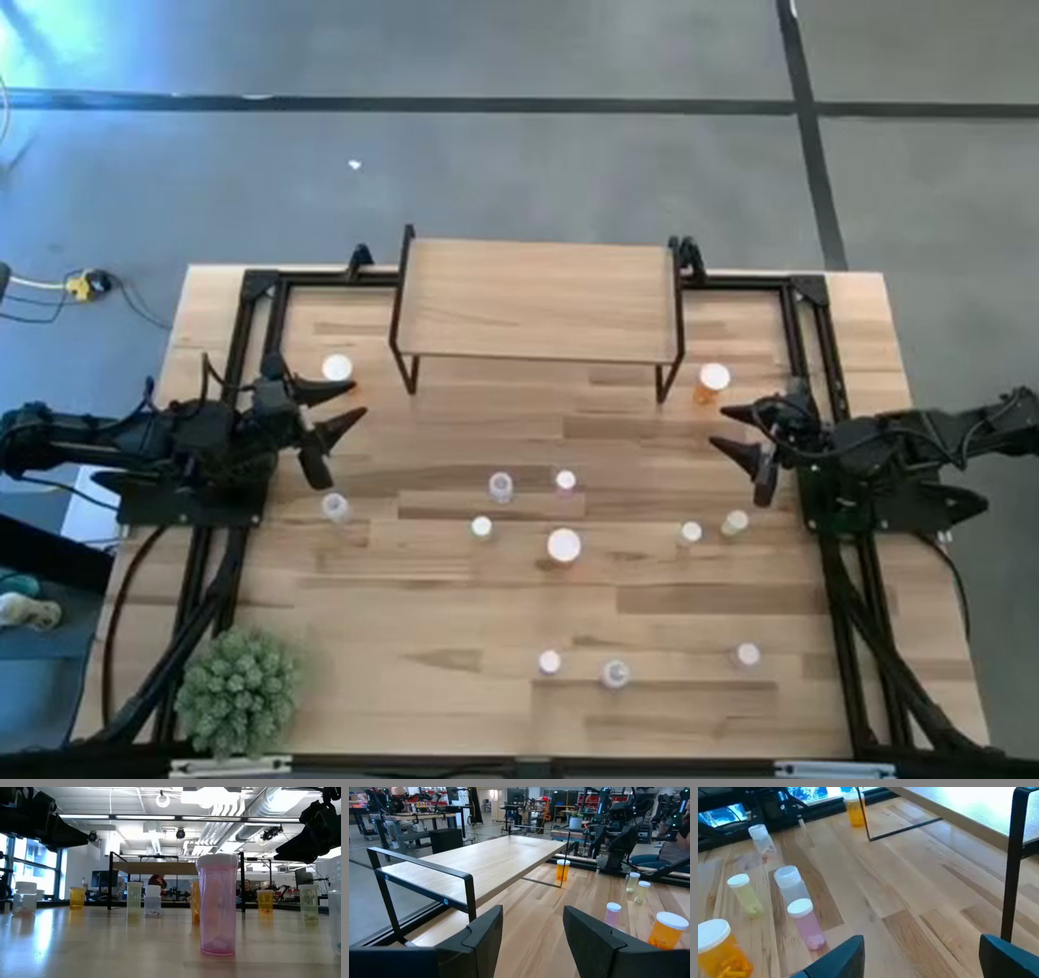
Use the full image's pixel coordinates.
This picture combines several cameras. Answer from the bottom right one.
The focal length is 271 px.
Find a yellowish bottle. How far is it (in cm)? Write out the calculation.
Location: (745, 895)
Opposite edges: (735, 875), (756, 916)
Apparent size = √((756 − 735)² + (916 − 875)²) = 46 px
True size ≈ 6.5 cm
Depth = focal length × true size ÷ apparent size = 271 × 6.5 ÷ 46 = 38.3 cm
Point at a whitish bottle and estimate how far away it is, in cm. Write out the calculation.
Location: (788, 881)
Opposite edges: (780, 889), (801, 880)
Apparent size = √((801 − 780)² + (889 − 880)²) = 23 px
True size ≈ 3.1 cm
Depth = focal length × true size ÷ apparent size = 271 × 3.1 ÷ 23 = 36.5 cm
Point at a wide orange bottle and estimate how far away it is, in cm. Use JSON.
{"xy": [715, 953], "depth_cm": 26.4}
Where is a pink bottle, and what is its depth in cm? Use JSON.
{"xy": [806, 923], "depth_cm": 29.8}
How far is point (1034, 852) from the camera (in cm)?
17.4
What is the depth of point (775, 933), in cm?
35.9
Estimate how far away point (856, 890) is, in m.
0.417
